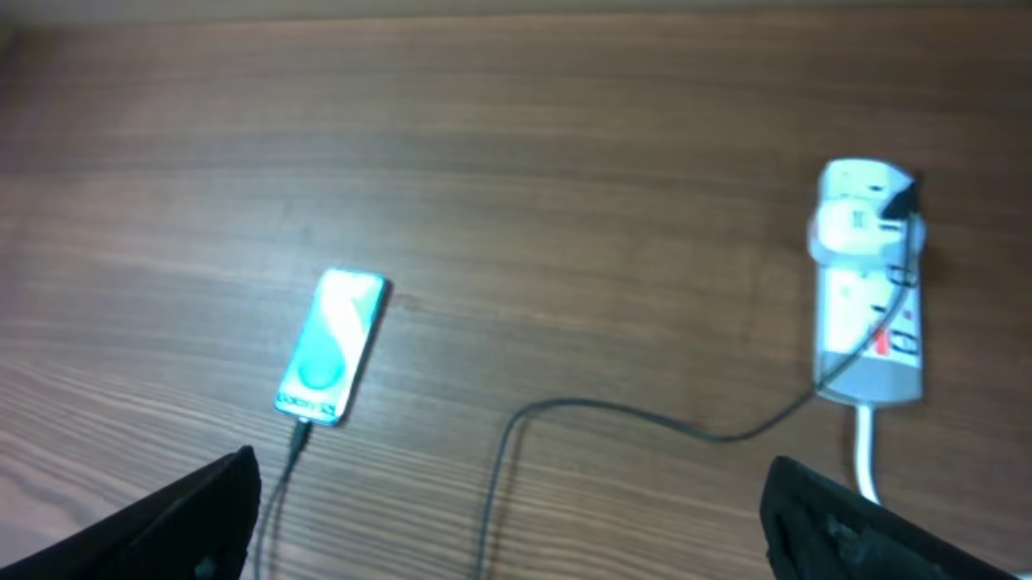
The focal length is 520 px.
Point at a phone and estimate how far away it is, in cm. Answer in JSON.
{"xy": [331, 352], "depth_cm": 48.6}
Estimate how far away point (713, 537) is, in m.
0.375
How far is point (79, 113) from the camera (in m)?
0.713
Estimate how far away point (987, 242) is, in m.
0.417
